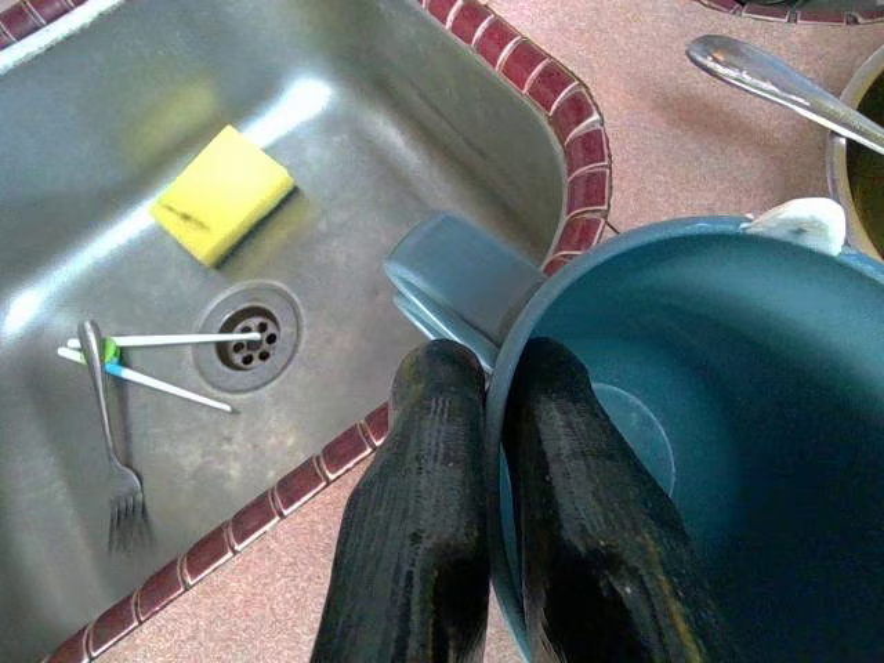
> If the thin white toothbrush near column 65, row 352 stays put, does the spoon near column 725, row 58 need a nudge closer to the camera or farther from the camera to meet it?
farther
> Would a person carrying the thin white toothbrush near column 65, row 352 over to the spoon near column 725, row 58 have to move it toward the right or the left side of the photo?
right
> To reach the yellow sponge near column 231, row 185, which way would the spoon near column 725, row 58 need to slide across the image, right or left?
left
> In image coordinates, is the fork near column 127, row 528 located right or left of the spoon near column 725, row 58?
left
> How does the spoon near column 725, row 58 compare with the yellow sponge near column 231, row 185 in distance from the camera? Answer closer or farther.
closer
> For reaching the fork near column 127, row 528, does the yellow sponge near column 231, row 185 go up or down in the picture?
down
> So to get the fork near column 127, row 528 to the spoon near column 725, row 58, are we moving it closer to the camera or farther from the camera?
closer
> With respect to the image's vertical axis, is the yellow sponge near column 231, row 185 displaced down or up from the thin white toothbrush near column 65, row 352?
up
